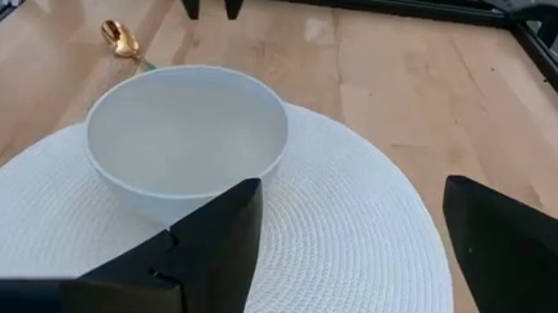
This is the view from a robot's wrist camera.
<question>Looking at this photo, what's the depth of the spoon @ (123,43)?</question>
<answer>18.7 inches</answer>
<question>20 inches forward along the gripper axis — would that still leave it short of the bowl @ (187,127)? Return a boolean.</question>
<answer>false</answer>
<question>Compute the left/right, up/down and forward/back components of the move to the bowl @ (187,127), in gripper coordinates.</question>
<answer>left: 4.7 inches / down: 3.1 inches / forward: 9.7 inches</answer>
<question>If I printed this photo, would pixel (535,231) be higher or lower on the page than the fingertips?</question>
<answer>lower</answer>
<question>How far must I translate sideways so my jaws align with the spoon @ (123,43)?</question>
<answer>left: 8.9 inches</answer>
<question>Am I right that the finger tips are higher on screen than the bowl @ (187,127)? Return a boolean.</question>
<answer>false</answer>
